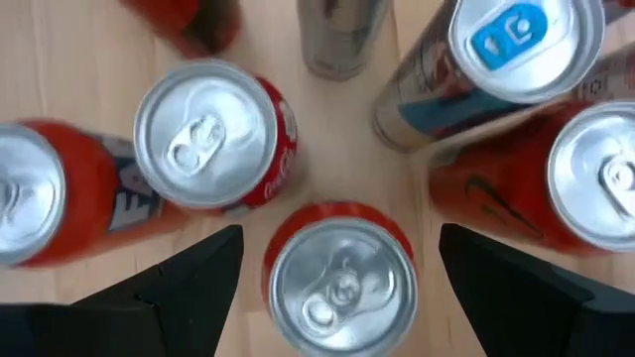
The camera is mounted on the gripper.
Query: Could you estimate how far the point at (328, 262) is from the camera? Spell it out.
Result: twelve centimetres
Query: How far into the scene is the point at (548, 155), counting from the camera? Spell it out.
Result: eleven centimetres
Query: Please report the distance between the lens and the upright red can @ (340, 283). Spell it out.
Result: twelve centimetres
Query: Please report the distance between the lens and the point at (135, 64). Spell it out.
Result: twenty-four centimetres
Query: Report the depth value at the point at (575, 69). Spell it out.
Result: ten centimetres
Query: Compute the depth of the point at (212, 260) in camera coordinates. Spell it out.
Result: eight centimetres
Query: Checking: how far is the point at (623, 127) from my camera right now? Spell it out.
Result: eleven centimetres
